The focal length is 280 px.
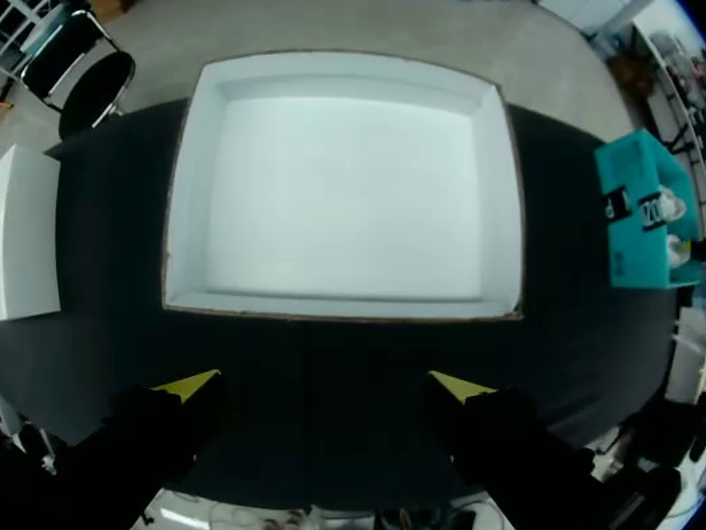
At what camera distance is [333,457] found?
1.123 ft

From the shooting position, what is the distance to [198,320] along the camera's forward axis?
330mm

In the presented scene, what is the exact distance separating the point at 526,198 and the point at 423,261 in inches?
8.31

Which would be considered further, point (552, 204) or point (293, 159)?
point (552, 204)

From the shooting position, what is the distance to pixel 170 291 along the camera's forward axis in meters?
0.24

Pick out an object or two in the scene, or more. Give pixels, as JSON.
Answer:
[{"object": "teal shoebox", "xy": [639, 209]}]

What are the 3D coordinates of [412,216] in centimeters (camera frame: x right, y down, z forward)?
(7.8, -6.3, 35.7)

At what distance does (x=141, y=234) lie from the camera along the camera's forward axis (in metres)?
0.33

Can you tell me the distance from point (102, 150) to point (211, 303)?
0.39 metres

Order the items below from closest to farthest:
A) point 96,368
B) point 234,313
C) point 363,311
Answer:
point 234,313
point 363,311
point 96,368

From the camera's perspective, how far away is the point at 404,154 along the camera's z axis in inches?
14.14

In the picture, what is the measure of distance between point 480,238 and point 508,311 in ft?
0.42

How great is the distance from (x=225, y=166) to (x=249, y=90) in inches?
4.57

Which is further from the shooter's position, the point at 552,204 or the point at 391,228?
the point at 552,204

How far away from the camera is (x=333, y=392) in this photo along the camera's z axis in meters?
0.34

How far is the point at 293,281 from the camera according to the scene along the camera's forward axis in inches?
13.43

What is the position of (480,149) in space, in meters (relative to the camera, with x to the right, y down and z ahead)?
(0.187, -0.166, 0.355)

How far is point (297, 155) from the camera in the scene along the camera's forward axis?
34.6 centimetres
